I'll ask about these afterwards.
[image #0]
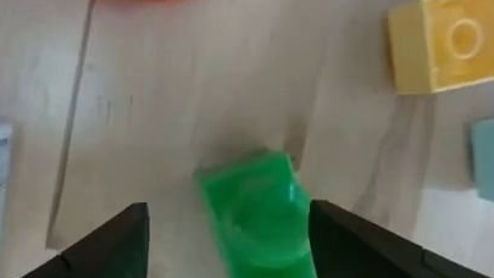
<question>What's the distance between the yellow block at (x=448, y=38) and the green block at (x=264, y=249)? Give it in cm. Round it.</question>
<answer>My estimate is 9 centimeters.</answer>
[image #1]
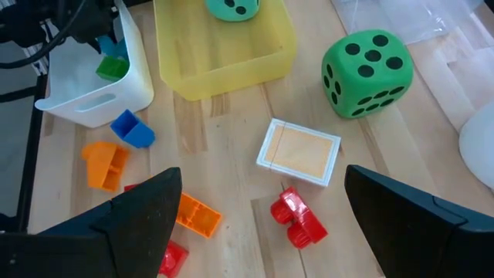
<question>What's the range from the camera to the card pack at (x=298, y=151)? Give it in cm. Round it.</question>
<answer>Close to 31 centimeters.</answer>
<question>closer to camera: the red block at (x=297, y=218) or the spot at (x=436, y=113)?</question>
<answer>Looks like the red block at (x=297, y=218).</answer>
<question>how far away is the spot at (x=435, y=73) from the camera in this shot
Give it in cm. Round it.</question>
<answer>Roughly 34 centimeters.</answer>
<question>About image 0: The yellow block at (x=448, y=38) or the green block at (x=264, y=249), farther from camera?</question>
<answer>The yellow block lies farther out.</answer>
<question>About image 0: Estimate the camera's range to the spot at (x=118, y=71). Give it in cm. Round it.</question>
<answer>Its depth is about 13 centimeters.</answer>
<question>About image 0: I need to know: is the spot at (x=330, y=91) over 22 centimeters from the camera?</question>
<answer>No.</answer>
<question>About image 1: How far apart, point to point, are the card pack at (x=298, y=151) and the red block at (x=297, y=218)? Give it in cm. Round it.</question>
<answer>About 8 centimeters, straight-line.</answer>
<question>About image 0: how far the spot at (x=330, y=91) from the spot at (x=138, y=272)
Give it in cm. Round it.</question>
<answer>Straight line: 10 centimeters.</answer>
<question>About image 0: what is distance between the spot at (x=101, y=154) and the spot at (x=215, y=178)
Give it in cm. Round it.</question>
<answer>It comes to 4 centimeters.</answer>
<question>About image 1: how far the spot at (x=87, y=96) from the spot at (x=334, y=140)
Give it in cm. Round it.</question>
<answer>Just about 31 centimeters.</answer>
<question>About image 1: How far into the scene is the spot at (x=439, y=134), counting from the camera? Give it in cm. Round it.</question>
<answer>About 31 centimeters from the camera.</answer>
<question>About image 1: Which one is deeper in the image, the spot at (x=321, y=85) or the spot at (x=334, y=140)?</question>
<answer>The spot at (x=321, y=85) is farther.</answer>
